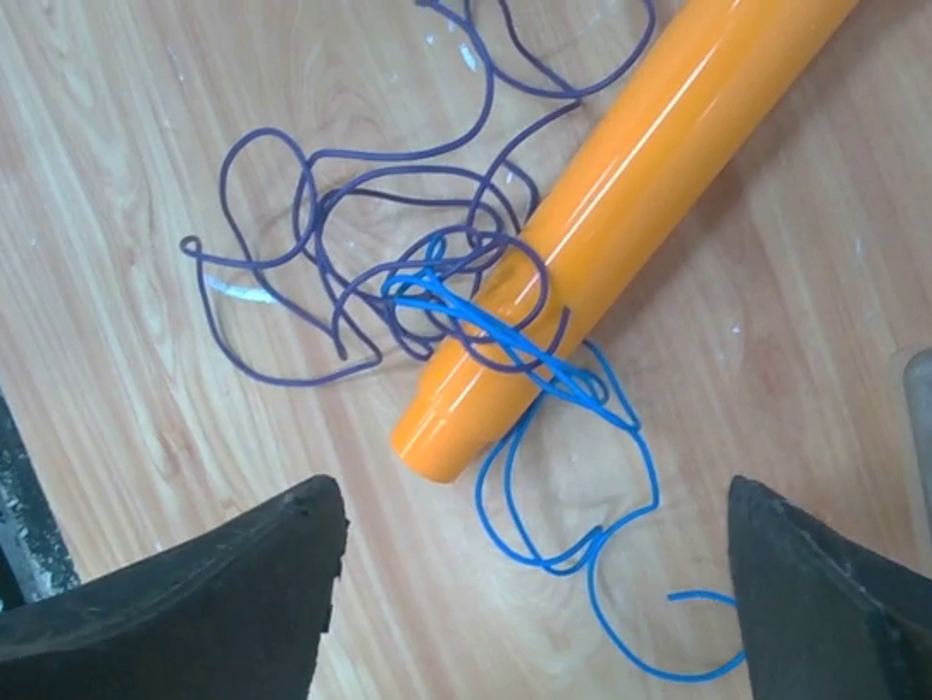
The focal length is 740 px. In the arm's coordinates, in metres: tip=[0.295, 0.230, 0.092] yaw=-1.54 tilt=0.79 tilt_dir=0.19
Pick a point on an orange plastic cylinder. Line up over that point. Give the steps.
Orange plastic cylinder: at (733, 50)
Going straight down, the gripper lands at: (583, 440)
Offset right in the image ≈ 0.042 m
Offset up in the image ≈ 0.100 m
Image right, in the arm's axes = (cos(yaw), sin(yaw)) = (cos(-1.54), sin(-1.54)) = (0.031, -1.000)
Image up, in the arm's axes = (-sin(yaw), cos(yaw)) = (1.000, 0.031)
Move = offset right × image right + offset up × image up = 0.042 × (0.031, -1.000) + 0.100 × (1.000, 0.031) = (0.101, -0.039) m
Goal = tip + move = (0.295, 0.230) + (0.101, -0.039) = (0.396, 0.191) m
Distance to move = √(0.101² + (-0.039)²) = 0.108 m
Lined up before moving (within 0.02 m)? 0.108 ≥ 0.02, so no
